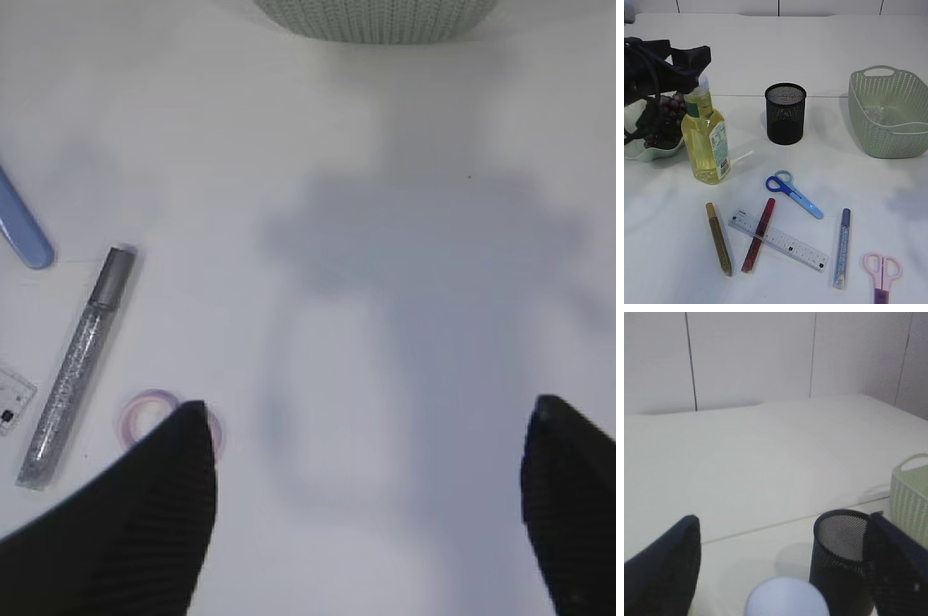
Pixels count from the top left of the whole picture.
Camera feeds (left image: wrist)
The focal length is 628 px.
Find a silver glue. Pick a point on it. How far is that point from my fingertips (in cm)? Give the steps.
Where the fingertips would meet: pixel (364, 416), depth ≈ 12.1 cm
Silver glue: pixel (76, 364), depth ≈ 32.8 cm
Ahead = object depth - fingertip depth = 32.8 - 12.1 = 20.7 cm
Right of the fingertips ≈ -15.1 cm
Down from the fingertips ≈ 1.7 cm
Distance = sqrt(ahead^2 + right^2 + down^2) = sqrt(20.7^2 + (-15.1)^2 + 1.7^2) = 25.7 cm
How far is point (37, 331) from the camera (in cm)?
34.1
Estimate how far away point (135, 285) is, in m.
0.342
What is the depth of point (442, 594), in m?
0.322
